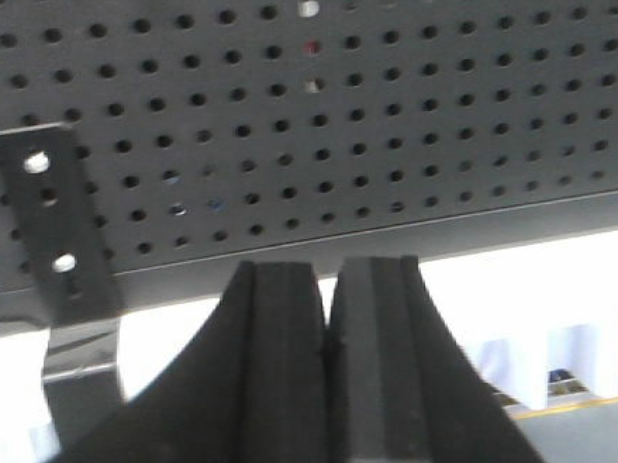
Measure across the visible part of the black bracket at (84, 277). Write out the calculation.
True span ~ 2.9 cm
Edges: (39, 287), (110, 272)
Span in pixels = sqrt((110 - 39)**2 + (287 - 272)**2) = 73 px
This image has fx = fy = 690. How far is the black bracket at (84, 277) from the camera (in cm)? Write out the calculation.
Distance from the camera = focal length * true span / span in pixels = 690 * 2.9 / 73 = 27.4 cm
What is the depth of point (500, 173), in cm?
30.8
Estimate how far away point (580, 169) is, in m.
0.32
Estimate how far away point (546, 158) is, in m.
0.31
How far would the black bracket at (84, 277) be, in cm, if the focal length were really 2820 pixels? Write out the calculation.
Distance from the camera = focal length * true span / span in pixels = 2820 * 2.9 / 73 = 112.0 cm
